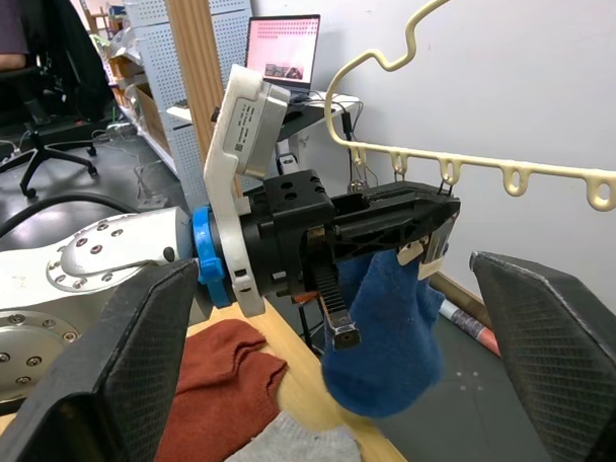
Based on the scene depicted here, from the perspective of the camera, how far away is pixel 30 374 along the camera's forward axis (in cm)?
17.5

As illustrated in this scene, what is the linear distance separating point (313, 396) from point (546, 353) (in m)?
0.322

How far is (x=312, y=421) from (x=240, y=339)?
0.385ft

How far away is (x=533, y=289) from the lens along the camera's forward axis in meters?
0.082

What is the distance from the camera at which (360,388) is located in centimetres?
29.9

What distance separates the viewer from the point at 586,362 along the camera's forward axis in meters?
0.067

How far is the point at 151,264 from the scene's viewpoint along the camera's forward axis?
0.175 meters

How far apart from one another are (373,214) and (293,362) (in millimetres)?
251

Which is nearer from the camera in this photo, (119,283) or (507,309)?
(507,309)

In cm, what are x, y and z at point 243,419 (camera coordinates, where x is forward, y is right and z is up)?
(34.7, -5.7, -16.6)

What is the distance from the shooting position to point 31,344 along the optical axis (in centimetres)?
16.8

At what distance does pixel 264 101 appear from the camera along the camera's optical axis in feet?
0.522

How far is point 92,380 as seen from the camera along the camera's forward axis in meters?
0.059

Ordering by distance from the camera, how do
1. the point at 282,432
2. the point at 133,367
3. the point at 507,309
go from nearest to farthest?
the point at 133,367
the point at 507,309
the point at 282,432

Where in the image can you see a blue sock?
[384,330]

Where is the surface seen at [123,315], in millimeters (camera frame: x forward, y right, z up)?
(71, -34, -15)

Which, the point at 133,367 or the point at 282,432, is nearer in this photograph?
the point at 133,367

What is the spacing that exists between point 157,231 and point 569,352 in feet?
0.542
